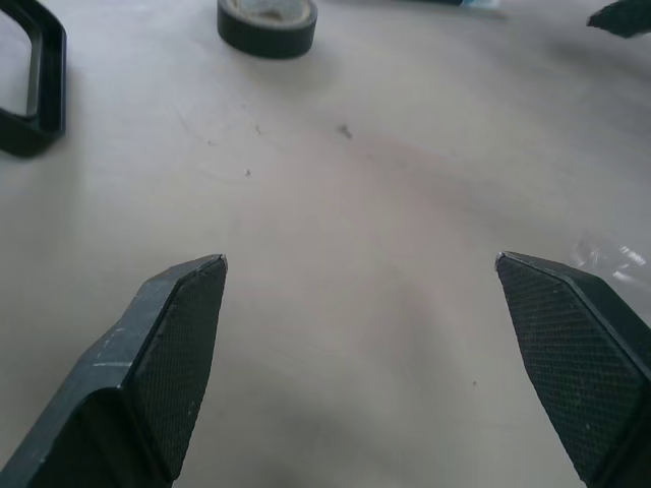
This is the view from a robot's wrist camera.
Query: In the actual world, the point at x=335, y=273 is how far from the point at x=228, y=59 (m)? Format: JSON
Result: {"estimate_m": 0.124}
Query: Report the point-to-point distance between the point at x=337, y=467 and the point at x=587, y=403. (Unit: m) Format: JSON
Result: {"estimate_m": 0.057}
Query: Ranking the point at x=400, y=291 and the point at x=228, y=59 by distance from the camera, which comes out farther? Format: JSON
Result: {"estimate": "point at x=228, y=59"}
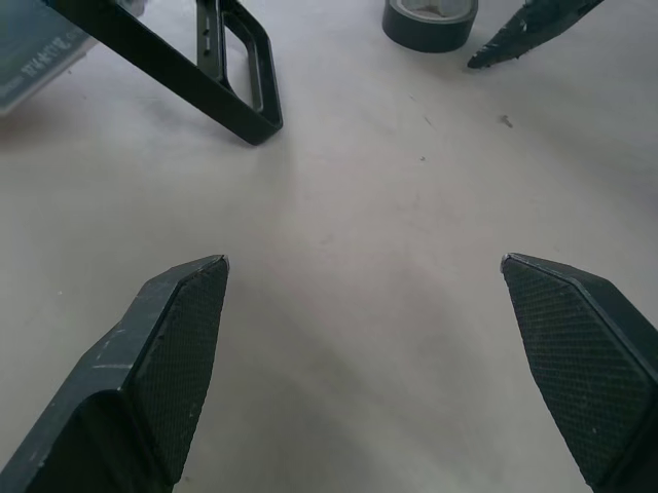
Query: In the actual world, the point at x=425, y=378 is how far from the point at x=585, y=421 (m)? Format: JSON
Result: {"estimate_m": 0.054}
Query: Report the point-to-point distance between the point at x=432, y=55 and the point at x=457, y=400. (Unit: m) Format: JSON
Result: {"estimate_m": 0.181}
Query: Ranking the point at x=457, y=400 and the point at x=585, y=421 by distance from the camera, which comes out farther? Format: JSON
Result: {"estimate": "point at x=457, y=400"}
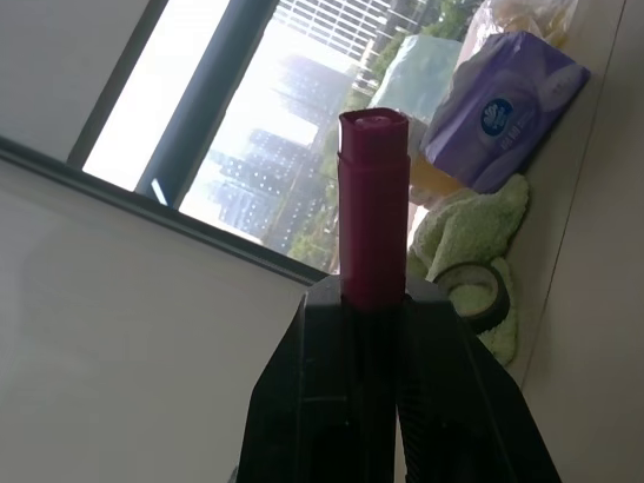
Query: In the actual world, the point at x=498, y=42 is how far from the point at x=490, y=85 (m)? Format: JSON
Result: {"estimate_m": 0.037}
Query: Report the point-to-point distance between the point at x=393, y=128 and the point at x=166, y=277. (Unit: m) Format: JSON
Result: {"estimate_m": 0.659}
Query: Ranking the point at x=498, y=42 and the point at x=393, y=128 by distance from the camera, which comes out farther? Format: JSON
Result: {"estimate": "point at x=498, y=42"}
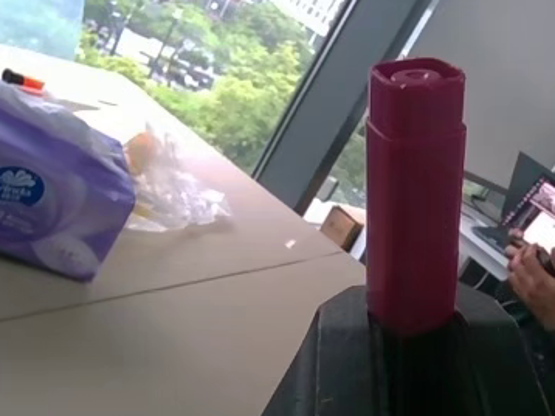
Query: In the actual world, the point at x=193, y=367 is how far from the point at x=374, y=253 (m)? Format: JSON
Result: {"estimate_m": 0.291}
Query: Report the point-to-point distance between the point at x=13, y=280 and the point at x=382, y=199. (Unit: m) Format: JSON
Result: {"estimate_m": 0.302}
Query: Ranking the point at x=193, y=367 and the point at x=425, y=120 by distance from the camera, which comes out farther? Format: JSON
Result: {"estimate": "point at x=193, y=367"}
